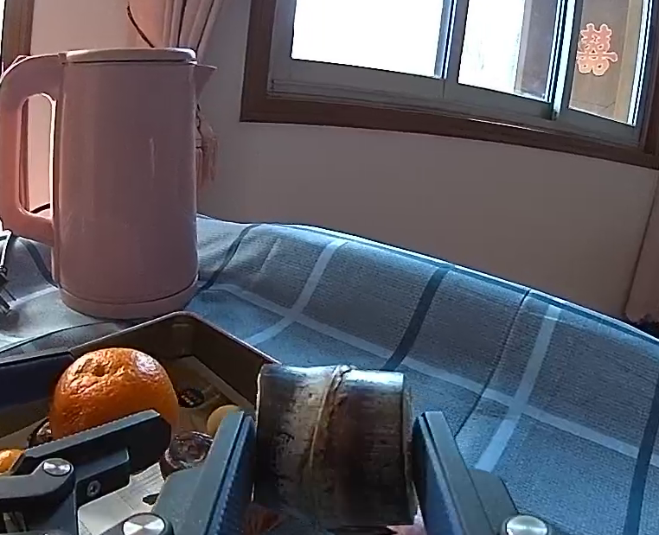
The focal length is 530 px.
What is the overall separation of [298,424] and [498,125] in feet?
5.103

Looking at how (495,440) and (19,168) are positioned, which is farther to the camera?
(19,168)

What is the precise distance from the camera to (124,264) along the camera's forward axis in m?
0.425

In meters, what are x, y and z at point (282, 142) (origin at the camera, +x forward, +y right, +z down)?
(1.228, -0.111, -0.296)

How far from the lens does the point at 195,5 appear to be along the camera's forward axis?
36.69 inches

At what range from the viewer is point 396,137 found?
1.362 m

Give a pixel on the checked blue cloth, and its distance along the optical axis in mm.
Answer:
(627, 410), 335 mm

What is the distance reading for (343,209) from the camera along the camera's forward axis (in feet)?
4.494

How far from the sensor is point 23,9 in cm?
86.9

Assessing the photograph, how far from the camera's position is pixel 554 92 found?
1676mm

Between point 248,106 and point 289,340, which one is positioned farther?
point 248,106

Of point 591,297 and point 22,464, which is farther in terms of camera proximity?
point 591,297

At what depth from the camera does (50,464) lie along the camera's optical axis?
0.113 m

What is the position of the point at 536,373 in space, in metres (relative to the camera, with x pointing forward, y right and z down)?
(0.375, 0.157, 0.079)

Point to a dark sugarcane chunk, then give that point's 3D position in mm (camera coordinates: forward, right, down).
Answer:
(332, 455), at (103, 1, 38)

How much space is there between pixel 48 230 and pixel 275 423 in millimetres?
406

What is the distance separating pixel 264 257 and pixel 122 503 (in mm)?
304

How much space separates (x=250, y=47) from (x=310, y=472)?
3.802ft

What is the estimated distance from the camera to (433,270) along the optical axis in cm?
45.4
